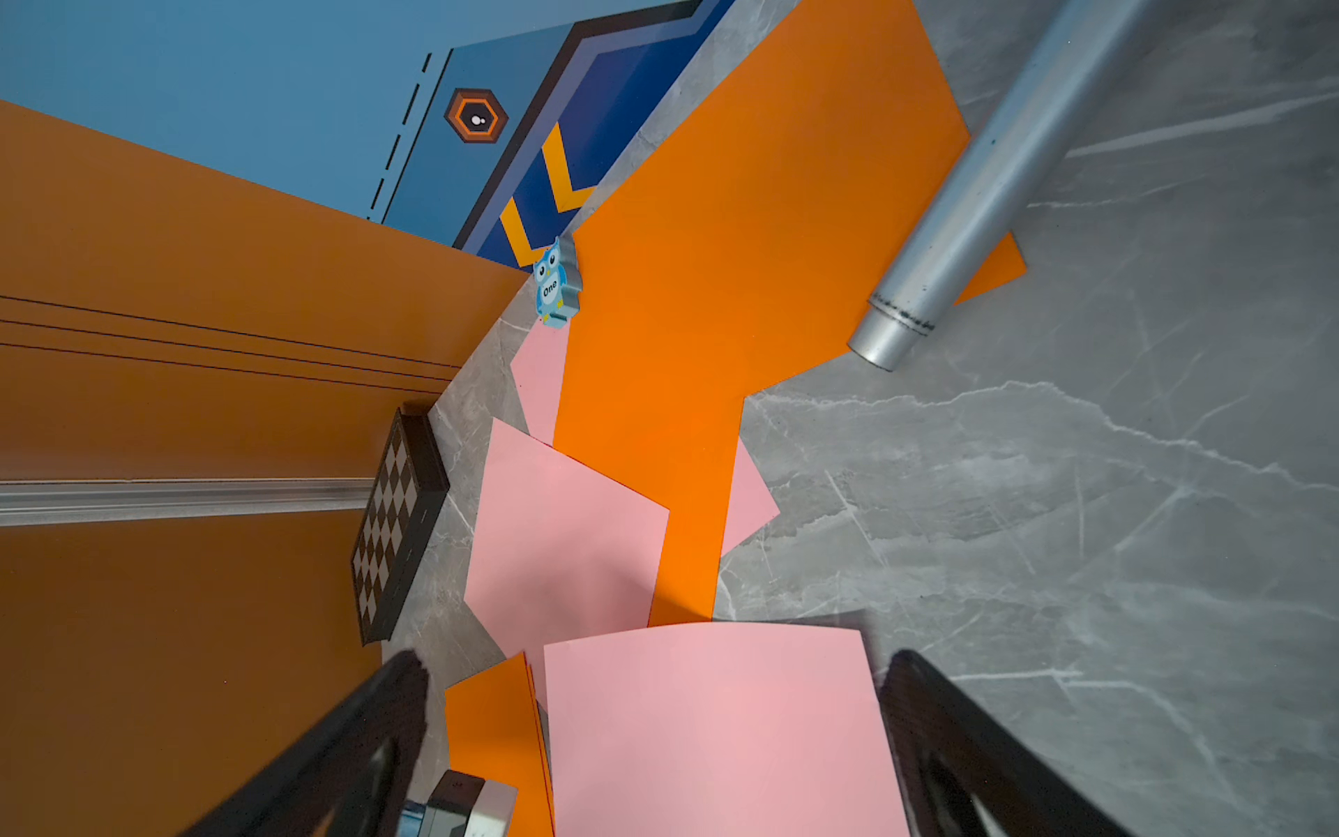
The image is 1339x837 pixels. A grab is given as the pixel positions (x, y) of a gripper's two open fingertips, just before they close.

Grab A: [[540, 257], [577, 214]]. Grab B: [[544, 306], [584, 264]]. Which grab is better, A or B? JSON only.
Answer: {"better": "B", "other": "misses"}

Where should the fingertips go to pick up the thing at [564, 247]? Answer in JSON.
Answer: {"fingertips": [[545, 333], [584, 303]]}

